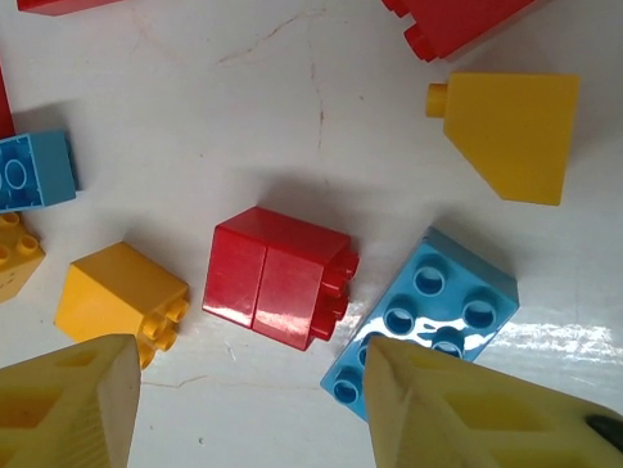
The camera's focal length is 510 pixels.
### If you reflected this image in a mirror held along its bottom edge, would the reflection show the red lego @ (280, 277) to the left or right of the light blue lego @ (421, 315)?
Left

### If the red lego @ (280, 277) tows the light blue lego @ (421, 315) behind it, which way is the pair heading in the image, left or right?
Left

